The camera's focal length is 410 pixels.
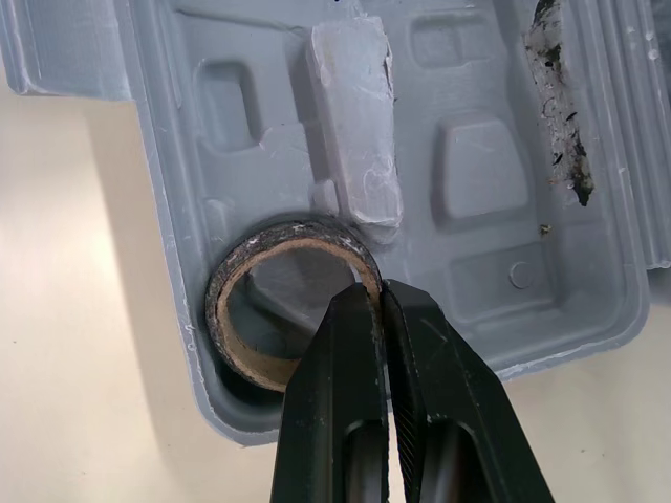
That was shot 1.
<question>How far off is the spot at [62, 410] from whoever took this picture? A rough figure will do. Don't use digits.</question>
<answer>four inches</answer>
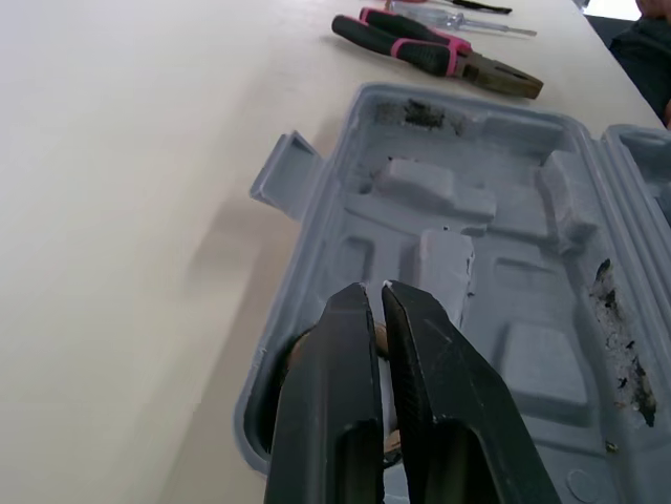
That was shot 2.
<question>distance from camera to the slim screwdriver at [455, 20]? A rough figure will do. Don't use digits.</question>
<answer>thirteen inches</answer>
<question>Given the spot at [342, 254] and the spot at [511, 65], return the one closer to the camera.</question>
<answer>the spot at [342, 254]</answer>
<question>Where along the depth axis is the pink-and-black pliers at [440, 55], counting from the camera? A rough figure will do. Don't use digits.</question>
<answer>eleven inches</answer>
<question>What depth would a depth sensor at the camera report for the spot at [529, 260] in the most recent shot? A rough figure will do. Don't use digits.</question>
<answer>seven inches</answer>
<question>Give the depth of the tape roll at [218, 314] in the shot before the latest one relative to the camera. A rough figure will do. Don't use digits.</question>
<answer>four inches</answer>
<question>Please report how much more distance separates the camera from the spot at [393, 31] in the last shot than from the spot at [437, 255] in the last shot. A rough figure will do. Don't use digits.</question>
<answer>six inches</answer>
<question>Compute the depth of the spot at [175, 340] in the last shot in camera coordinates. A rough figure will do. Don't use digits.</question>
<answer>five inches</answer>
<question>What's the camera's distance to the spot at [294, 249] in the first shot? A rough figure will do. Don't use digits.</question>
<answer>four inches</answer>
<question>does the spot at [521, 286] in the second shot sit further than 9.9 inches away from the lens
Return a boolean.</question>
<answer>false</answer>
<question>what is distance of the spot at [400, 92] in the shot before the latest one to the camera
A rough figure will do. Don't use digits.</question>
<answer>four inches</answer>
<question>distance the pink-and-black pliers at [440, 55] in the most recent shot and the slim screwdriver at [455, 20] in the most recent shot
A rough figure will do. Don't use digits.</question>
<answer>four inches</answer>
